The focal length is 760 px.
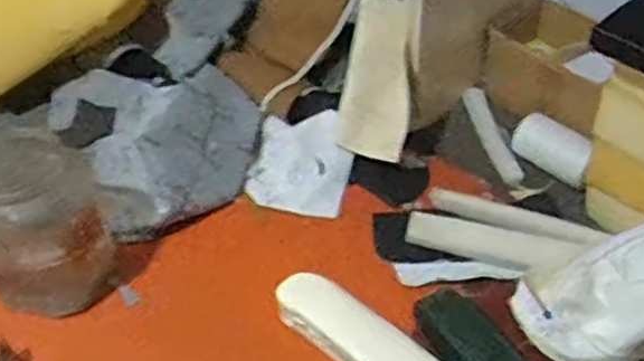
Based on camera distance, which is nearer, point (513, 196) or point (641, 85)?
point (641, 85)

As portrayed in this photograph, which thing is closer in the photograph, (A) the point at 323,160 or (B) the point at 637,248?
(B) the point at 637,248

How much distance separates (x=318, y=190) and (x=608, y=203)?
0.425 metres

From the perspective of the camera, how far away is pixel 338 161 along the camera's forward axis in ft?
3.880

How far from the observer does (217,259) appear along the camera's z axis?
1.065 metres

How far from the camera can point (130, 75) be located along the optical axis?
1327 millimetres

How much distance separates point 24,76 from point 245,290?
0.576m

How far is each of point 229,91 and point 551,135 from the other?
51.1 centimetres

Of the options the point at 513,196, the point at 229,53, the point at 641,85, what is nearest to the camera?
the point at 641,85

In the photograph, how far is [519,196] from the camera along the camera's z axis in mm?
1165

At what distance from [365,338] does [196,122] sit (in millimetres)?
438

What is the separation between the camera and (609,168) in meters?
1.037

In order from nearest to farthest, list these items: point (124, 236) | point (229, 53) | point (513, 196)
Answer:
point (124, 236), point (513, 196), point (229, 53)

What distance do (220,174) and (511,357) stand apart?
0.502 m

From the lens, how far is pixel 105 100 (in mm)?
1301

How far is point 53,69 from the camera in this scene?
131.5 cm

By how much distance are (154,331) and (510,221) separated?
50.1 cm

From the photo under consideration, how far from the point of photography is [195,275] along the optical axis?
3.447 feet

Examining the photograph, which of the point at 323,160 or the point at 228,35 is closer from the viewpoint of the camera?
the point at 323,160

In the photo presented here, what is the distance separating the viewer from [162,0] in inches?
52.32

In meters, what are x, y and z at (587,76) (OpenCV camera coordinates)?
(0.405, -0.159, 1.150)

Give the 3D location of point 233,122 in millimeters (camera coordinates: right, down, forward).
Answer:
(-140, -92, 1210)

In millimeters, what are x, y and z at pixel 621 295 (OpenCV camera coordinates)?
(381, 147, 961)
